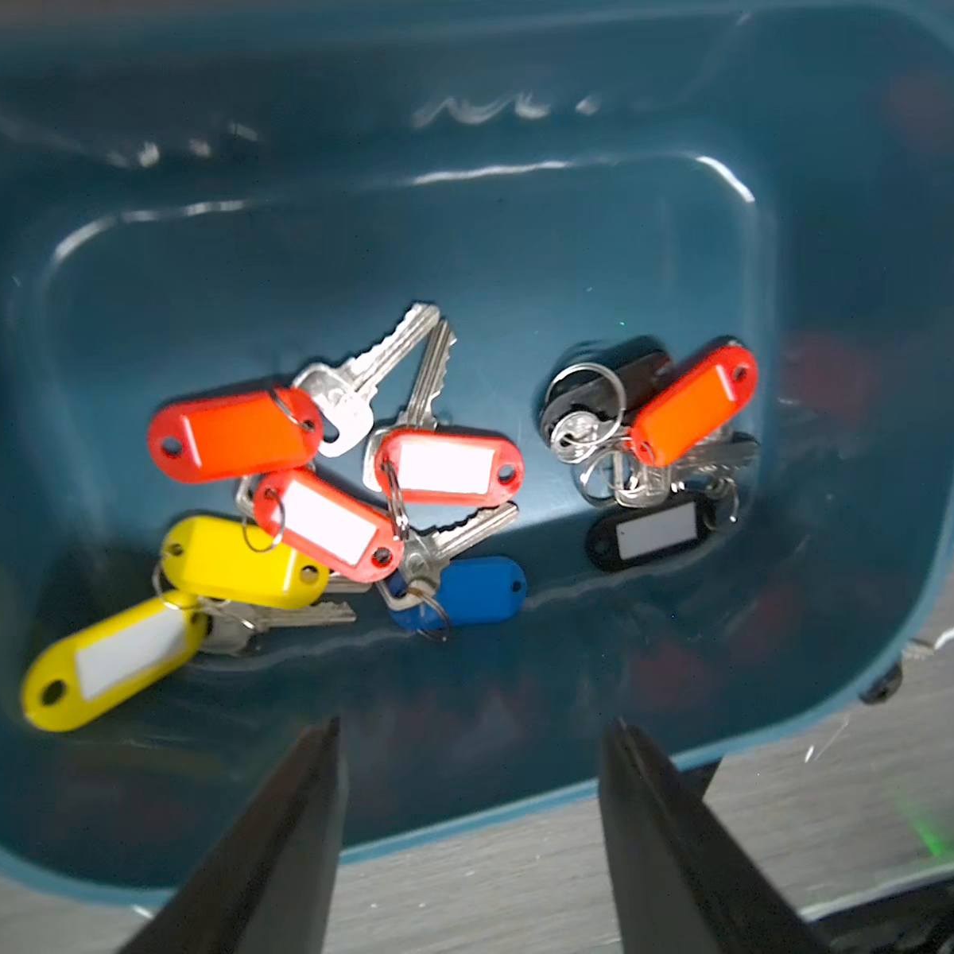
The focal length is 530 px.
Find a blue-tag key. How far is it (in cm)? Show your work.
Position in the image: (483, 587)
Edges: (453, 562), (462, 626)
Apparent size = sqrt((462 - 453)^2 + (626 - 562)^2) = 65 px
Real size: about 2.1 cm
Distance from the camera = focal length * real size / apparent size = 530 * 2.1 / 65 = 17.1 cm
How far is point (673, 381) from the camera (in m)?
0.17
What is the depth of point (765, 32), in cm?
10.6
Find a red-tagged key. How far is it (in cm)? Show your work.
Position in the image: (239, 435)
Edges: (150, 449), (321, 423)
Apparent size = sqrt((321 - 150)^2 + (449 - 423)^2) = 173 px
Real size: about 4.7 cm
Distance from the camera = focal length * real size / apparent size = 530 * 4.7 / 173 = 14.4 cm
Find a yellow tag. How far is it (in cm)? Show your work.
Position in the image: (96, 667)
Edges: (92, 626), (133, 695)
Apparent size = sqrt((133 - 92)^2 + (695 - 626)^2) = 80 px
Real size: about 2.1 cm
Distance from the camera = focal length * real size / apparent size = 530 * 2.1 / 80 = 13.9 cm
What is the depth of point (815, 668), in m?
0.15
